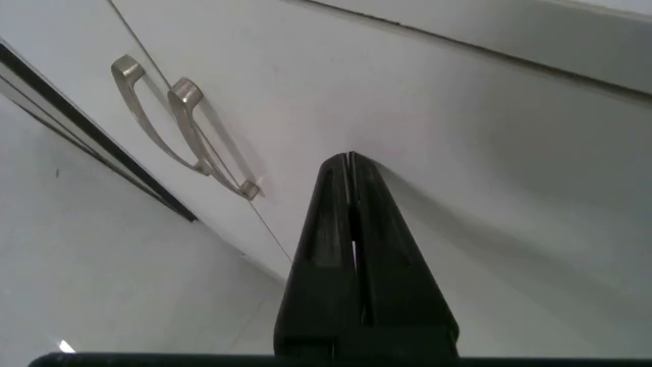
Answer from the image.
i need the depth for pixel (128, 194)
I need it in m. Close to 1.082 m.
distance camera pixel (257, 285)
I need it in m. Depth: 0.864 m.
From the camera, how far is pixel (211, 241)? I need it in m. I'd estimate 0.952 m.
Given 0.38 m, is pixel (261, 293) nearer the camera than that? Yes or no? no
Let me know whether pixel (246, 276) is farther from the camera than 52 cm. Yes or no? yes
